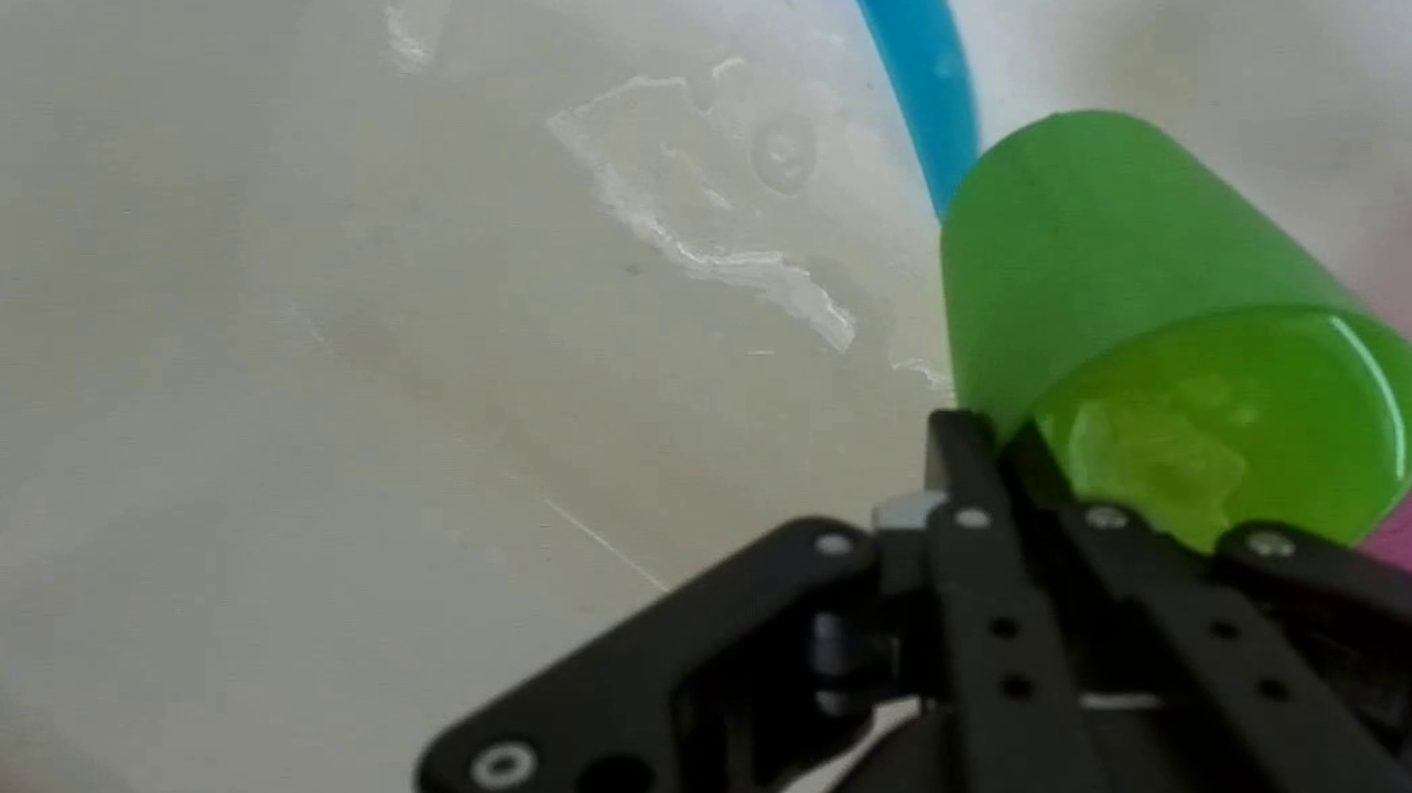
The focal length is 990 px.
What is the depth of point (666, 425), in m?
0.35
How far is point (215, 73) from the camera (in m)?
0.30
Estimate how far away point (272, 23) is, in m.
0.30
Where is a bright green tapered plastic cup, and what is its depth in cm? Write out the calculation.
Pixel: (1204, 433)
Opposite edges: (961, 185), (1372, 525)
Size in the image = √((1372 − 961)² + (525 − 185)²) = 533 px
Actual size ≈ 10.1 cm
Depth = focal length × actual size ÷ size in the image = 990 × 10.1 ÷ 533 = 18.8 cm
